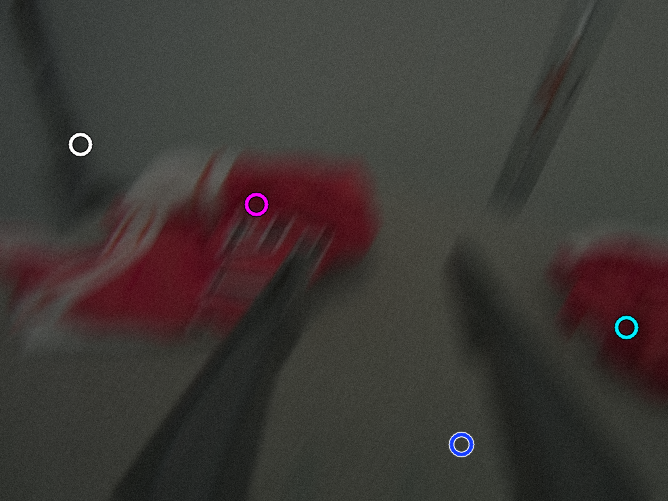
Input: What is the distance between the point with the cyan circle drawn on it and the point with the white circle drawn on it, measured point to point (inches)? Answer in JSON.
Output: {"value_in": 42}
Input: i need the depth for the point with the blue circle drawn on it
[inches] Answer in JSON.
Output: {"value_in": 7}
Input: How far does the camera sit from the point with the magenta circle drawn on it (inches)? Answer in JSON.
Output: {"value_in": 8}
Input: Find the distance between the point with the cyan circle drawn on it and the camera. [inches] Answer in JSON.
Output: {"value_in": 8}
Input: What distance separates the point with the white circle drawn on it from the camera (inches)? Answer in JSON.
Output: {"value_in": 33}
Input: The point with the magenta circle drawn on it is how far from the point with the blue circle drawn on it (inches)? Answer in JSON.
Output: {"value_in": 7}
